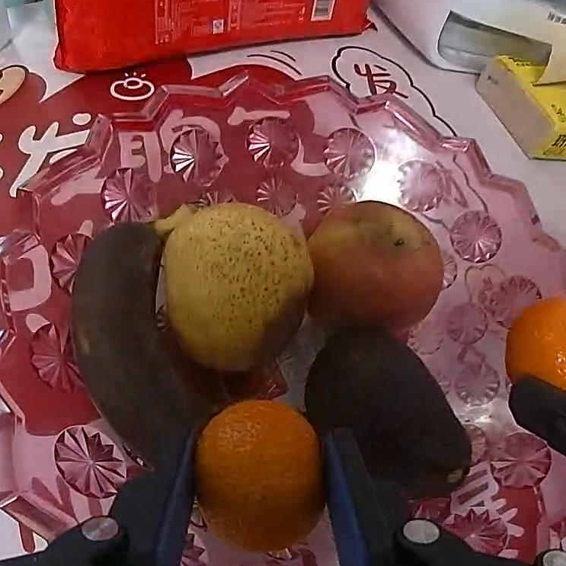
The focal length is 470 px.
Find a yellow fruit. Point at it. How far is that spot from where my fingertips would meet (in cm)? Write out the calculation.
Where the fingertips would meet: pixel (251, 446), depth ≈ 13.1 cm
Yellow fruit: pixel (240, 277), depth ≈ 16.8 cm
Forward = object depth − fingertip depth = 16.8 − 13.1 = 3.7 cm
Right of the fingertips ≈ -0.4 cm
Down from the fingertips ≈ -5.2 cm
Distance = √(forward² + right² + down²) = √(3.7² + (-0.4)² + (-5.2)²) = 6.4 cm
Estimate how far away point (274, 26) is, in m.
0.331
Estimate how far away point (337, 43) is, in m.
0.372
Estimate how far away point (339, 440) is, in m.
0.111
